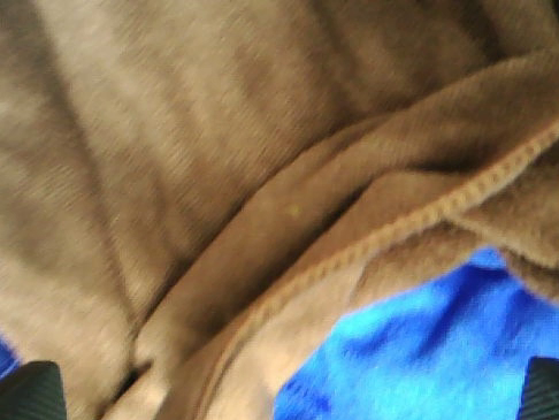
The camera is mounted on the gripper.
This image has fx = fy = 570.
**Question:** sideways move needed to align with the blue cloth at column 415, row 379? Measure in m. Leave out the unit. Positive means left.
**Answer:** -0.036

**Question:** How far should you strafe to line up with the brown towel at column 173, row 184? Measure in m. Leave out the unit. Positive means left.
**Answer:** 0.030

**Question:** how far is the brown towel off the gripper line vertically in the hand cam
Measure in m. Leave out the unit. Positive means down.
**Answer:** -0.036

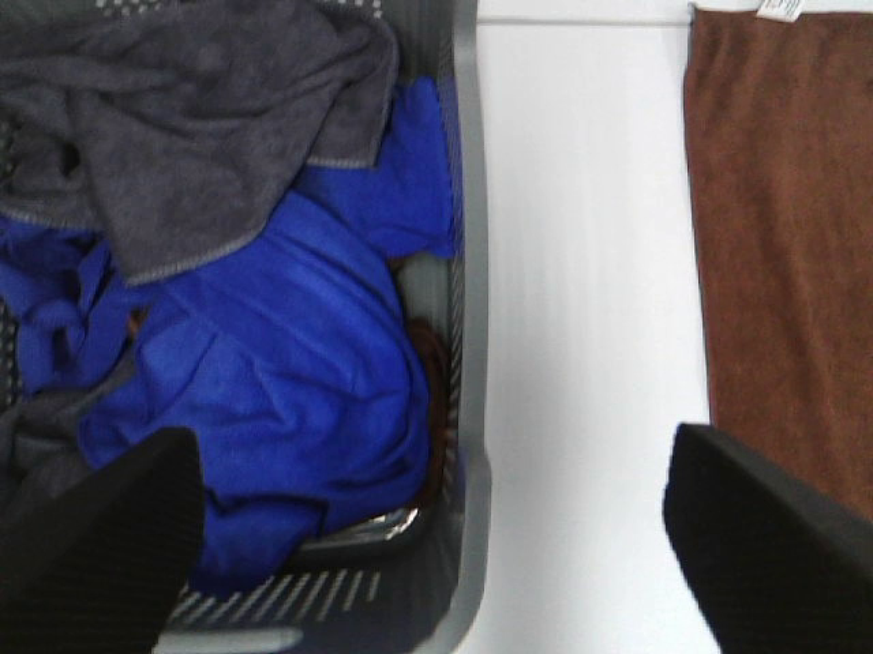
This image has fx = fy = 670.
**Question:** sideways move needed to align with the grey perforated basket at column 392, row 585? Measure in m. Leave out the unit. Count left as positive.
**Answer:** 0.018

**Question:** how far is the grey perforated basket off the gripper line vertically in the hand cam
Measure in m. Leave out the unit. Positive means down.
**Answer:** 0.171

